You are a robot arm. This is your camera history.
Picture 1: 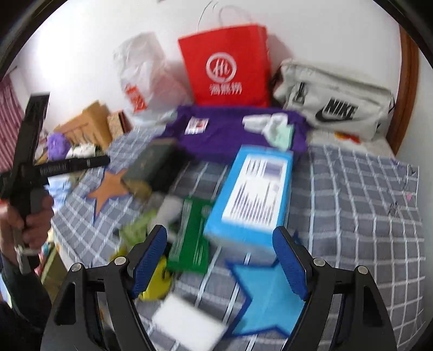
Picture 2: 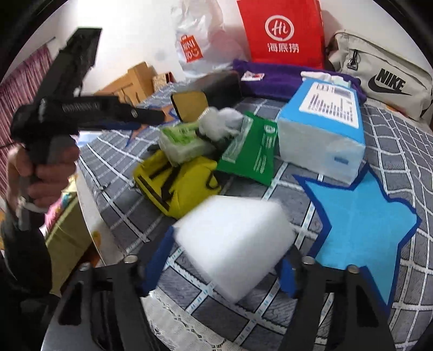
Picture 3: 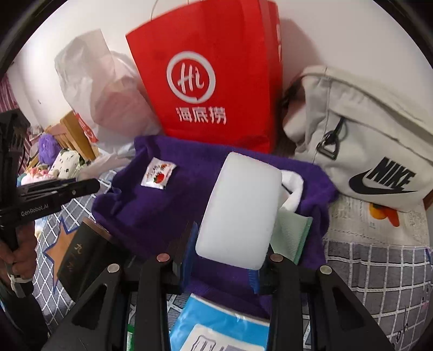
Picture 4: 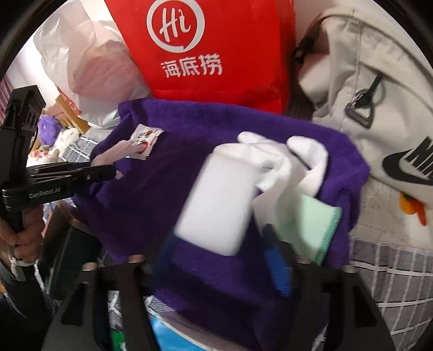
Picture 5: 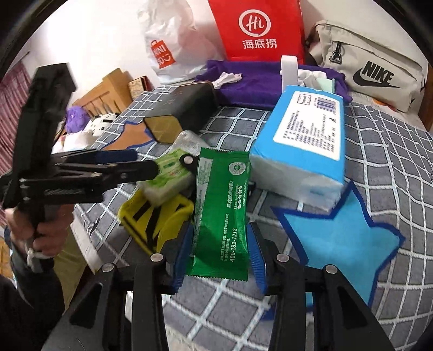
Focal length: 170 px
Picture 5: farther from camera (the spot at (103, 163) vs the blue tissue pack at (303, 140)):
the spot at (103, 163)
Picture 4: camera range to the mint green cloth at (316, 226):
4.1in
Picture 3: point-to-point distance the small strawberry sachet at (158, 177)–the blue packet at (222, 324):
10.0in
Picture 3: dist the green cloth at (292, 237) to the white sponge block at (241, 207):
4.8in
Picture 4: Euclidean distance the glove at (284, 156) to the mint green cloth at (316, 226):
2.6in
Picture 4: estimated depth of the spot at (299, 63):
6.0in
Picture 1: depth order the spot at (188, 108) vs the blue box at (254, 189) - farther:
the spot at (188, 108)
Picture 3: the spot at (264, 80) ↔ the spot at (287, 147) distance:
6.1in
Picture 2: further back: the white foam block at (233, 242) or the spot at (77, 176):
the spot at (77, 176)
